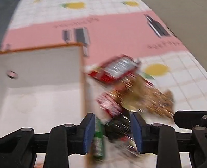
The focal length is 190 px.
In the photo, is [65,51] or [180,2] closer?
[65,51]

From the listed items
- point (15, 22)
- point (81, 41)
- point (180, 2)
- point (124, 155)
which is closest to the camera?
point (124, 155)

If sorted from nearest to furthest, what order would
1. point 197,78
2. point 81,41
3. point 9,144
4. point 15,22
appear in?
1. point 9,144
2. point 197,78
3. point 81,41
4. point 15,22

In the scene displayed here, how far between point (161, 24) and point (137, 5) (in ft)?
0.616

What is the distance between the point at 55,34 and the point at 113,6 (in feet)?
0.976

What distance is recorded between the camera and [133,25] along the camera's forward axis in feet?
2.126

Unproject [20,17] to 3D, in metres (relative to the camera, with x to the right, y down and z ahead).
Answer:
(-0.363, -0.280, 0.752)

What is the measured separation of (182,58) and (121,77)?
204 millimetres

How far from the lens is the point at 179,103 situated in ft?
1.335

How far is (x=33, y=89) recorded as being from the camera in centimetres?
44.9

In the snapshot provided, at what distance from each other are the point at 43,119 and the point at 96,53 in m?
0.245

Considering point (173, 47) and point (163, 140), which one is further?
point (173, 47)

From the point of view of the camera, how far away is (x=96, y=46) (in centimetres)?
56.6

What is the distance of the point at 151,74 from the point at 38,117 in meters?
0.287

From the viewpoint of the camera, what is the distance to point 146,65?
50.1 cm

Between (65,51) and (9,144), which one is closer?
(9,144)

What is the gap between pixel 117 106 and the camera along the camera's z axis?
14.93 inches

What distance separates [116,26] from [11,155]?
2.046ft

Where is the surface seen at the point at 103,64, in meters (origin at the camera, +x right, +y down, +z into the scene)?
(-0.001, -0.046, 0.472)

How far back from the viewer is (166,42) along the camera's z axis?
1.852 feet

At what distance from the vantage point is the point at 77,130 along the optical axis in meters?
0.114

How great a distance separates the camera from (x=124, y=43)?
1.879ft

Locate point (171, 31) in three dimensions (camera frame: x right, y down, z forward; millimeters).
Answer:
(233, -178, 624)
